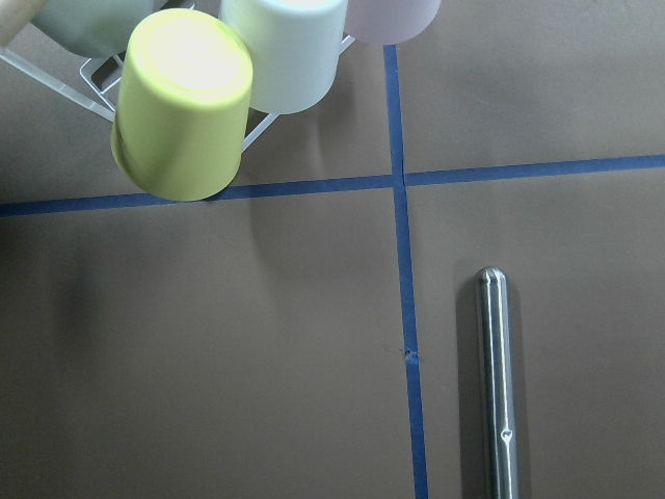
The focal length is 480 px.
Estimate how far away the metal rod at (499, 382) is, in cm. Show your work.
Actual size ≈ 1.9 cm
Edges: (484, 384), (511, 382)
Size in pixels = sqrt((511 - 484)^2 + (384 - 382)^2) = 27 px
Depth = focal length * actual size / size in pixels = 480 * 1.9 / 27 = 33.8 cm
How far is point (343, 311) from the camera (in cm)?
36.8
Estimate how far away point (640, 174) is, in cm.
36.2
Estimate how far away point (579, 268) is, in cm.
36.3
